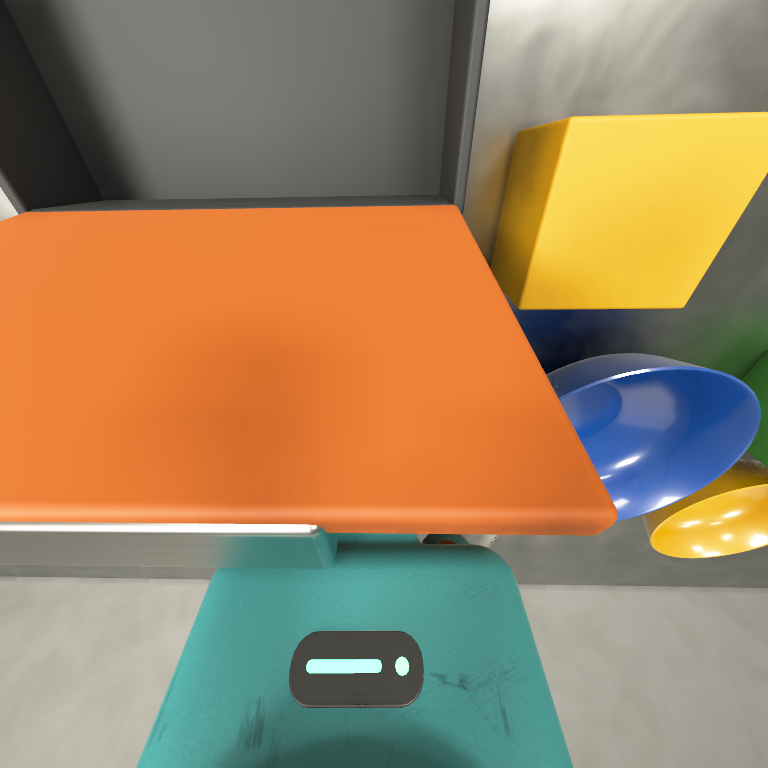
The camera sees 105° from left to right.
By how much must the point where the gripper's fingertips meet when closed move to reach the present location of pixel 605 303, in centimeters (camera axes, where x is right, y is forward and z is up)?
(12.4, 3.8, 4.8)

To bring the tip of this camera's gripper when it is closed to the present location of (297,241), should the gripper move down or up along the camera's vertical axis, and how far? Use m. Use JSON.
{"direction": "up", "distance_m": 0.059}

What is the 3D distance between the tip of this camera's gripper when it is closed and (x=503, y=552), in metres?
0.48

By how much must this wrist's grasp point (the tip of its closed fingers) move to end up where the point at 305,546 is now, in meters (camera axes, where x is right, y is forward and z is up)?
(-0.008, -0.076, -0.020)

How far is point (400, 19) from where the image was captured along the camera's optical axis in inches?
5.37

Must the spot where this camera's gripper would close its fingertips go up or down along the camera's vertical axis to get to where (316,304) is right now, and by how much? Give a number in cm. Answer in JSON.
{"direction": "up", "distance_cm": 2.6}

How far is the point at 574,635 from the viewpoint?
7.777 ft

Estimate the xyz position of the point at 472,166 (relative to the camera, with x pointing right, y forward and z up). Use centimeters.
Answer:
(5.2, 17.4, 12.9)

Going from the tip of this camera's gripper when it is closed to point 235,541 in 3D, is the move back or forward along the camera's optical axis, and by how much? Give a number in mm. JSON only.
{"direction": "back", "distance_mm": 76}

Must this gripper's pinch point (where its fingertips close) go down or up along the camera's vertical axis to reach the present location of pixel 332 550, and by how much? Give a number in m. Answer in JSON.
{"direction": "down", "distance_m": 0.023}

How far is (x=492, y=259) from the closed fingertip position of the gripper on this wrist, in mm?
146

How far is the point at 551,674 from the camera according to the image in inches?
86.30

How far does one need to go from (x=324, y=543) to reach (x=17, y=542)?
4.8 cm

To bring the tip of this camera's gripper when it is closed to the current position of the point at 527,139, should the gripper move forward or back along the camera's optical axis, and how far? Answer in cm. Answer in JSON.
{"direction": "forward", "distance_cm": 3.0}

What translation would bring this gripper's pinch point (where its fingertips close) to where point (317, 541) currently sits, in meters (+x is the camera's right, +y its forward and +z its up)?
(-0.006, -0.076, -0.019)

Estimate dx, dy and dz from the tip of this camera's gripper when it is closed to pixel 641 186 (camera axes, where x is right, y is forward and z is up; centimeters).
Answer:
(11.6, 0.7, 9.1)

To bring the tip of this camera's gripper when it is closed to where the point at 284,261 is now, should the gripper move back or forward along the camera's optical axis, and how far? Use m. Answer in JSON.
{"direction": "back", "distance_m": 0.021}

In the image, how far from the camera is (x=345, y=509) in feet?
0.14
